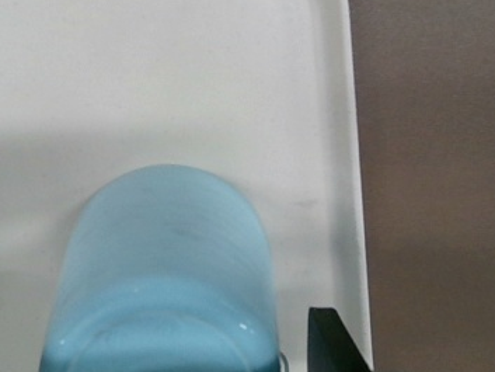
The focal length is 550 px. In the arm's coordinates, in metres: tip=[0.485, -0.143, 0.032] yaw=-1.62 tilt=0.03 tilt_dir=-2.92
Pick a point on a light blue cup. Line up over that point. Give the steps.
Light blue cup: pixel (161, 350)
Spot straight below the gripper: (149, 319)
Offset right in the picture ≈ 0.006 m
Offset up in the picture ≈ 0.016 m (measured in the arm's xy plane; from this camera angle, the point appears below the landing spot)
Picture right, in the arm's axes = (cos(yaw), sin(yaw)) = (cos(-1.62), sin(-1.62)) = (-0.049, -0.999)
Picture up, in the arm's axes = (-sin(yaw), cos(yaw)) = (0.999, -0.049)
Move = offset right × picture right + offset up × picture up = 0.006 × (-0.049, -0.999) + 0.016 × (0.999, -0.049) = (0.016, -0.007) m
Target = tip + move = (0.485, -0.143) + (0.016, -0.007) = (0.501, -0.150) m
Distance to move = √(0.016² + (-0.007)²) = 0.017 m
Lined up already (within 0.02 m)? 0.017 < 0.02, so yes
